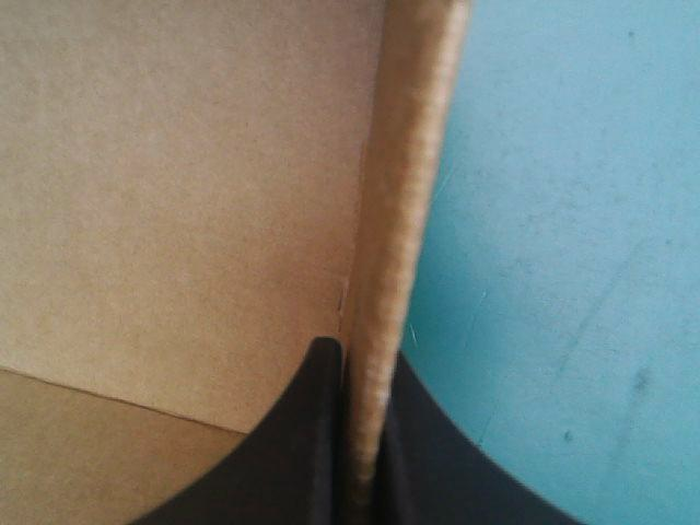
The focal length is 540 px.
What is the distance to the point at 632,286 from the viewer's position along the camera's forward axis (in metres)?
0.226

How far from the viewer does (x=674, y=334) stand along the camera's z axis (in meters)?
0.224

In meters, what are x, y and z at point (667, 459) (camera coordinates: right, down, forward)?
(0.132, 0.092, 0.225)

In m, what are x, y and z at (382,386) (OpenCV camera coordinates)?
(0.006, 0.026, 0.094)

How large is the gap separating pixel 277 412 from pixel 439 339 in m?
0.161

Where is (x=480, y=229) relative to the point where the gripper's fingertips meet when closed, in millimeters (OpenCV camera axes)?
(56, -36, 114)

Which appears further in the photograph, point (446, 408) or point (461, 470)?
point (446, 408)

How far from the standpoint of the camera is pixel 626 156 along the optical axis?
227 mm

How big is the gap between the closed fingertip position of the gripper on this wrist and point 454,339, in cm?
12.4

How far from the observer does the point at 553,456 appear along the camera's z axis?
23.2 cm

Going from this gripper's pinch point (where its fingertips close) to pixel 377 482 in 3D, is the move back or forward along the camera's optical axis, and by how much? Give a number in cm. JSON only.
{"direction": "back", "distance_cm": 3.8}

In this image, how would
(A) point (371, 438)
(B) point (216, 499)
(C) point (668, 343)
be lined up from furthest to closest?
(C) point (668, 343) → (A) point (371, 438) → (B) point (216, 499)

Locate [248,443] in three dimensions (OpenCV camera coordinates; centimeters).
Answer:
(-1.4, 3.0, 7.9)

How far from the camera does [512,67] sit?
234mm

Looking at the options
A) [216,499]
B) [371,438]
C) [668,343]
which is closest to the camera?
[216,499]

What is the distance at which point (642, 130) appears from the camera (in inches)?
8.90

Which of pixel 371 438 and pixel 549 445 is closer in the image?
pixel 371 438

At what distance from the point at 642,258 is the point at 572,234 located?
2.9cm

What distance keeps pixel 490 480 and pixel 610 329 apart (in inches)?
7.19

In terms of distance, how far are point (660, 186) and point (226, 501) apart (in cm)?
22.2

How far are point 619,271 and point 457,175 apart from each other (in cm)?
7.8

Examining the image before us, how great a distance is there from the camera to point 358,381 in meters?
0.099

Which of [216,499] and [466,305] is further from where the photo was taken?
[466,305]

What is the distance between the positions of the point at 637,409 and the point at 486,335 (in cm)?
6.7

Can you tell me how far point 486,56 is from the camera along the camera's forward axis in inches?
9.29

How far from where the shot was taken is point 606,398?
0.228m

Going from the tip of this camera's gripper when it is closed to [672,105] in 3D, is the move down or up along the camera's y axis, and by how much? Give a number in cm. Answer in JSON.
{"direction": "up", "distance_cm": 8.6}
